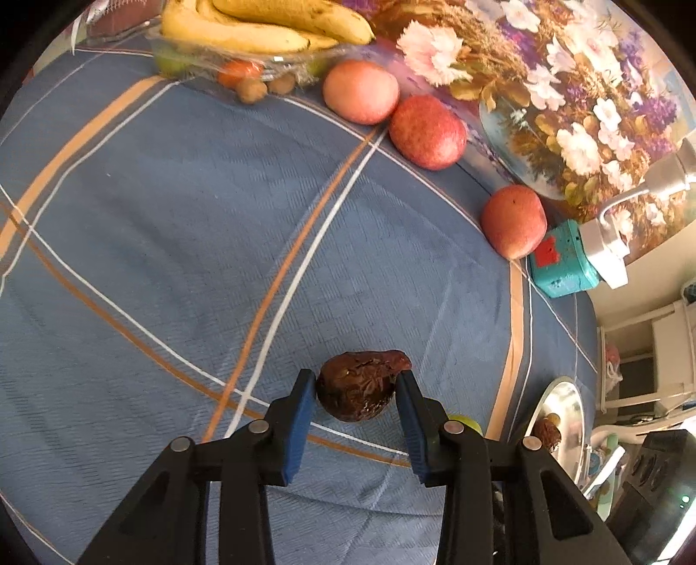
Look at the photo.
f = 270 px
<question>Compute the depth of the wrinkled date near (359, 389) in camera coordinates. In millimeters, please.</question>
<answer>107 millimeters</answer>
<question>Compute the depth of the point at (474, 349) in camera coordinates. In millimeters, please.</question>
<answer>193 millimeters</answer>
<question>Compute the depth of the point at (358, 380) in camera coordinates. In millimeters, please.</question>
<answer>108 millimeters</answer>
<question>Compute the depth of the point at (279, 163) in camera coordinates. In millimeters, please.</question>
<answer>159 millimeters</answer>
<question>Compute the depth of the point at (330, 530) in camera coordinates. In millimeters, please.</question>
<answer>118 millimeters</answer>
